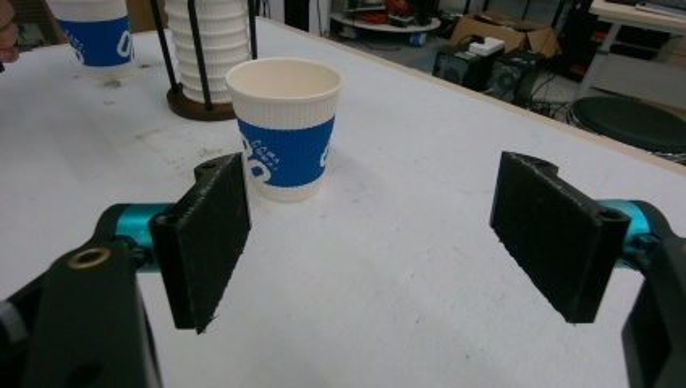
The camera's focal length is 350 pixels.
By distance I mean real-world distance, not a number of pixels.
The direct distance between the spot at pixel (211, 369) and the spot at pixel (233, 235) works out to 11 centimetres.
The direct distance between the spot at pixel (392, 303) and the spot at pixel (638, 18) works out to 133 centimetres.
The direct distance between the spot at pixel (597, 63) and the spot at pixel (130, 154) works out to 178 centimetres.
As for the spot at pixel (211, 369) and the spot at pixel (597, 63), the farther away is the spot at pixel (597, 63).
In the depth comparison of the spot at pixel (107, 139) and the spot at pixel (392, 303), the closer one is the spot at pixel (392, 303).
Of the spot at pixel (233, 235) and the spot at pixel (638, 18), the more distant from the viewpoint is the spot at pixel (638, 18).
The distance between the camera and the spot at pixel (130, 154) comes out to 32 centimetres.
